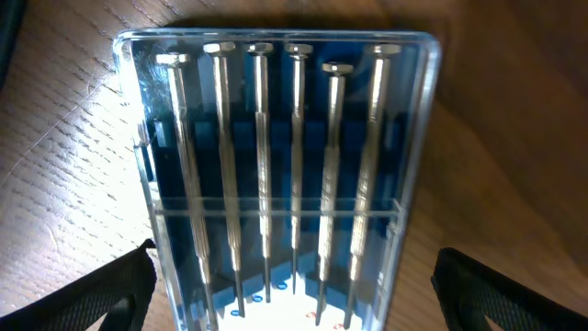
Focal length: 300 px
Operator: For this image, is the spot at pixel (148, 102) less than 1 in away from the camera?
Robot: no
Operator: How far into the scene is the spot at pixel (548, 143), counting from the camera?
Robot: approx. 3.6 in
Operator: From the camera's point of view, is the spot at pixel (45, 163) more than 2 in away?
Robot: yes
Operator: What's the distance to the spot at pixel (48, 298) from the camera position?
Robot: approx. 2.5 in
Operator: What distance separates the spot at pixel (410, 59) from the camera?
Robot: approx. 2.9 in
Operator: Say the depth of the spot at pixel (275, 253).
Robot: approx. 3.9 in
